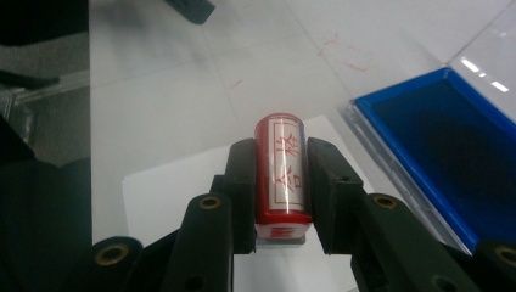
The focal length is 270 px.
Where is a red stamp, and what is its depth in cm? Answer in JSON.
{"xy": [281, 168], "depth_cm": 9.1}
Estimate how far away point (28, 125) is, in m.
1.102
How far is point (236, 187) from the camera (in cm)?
7.5
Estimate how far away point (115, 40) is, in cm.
25.2
